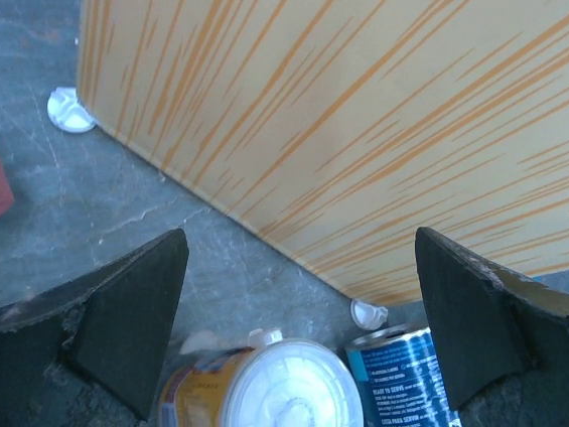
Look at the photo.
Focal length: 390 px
If one arm comes in from the left edge of the photo and another from the right, which arm is farther from the blue soup can at [394, 362], left or right?
1) left
2) right
1

In the camera's view, shifting the gripper which way, right or left, would widen the sideways gap to the blue soup can at [394, 362]?
1) left
2) right
1

